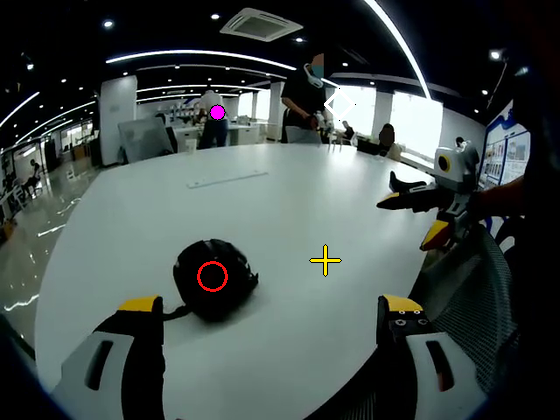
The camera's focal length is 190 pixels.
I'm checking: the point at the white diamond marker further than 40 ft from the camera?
no
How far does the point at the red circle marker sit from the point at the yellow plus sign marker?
0.7 ft
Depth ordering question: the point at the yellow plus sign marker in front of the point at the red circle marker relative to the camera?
no
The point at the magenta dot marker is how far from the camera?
7.9 ft
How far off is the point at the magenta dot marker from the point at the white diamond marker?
15.0 ft
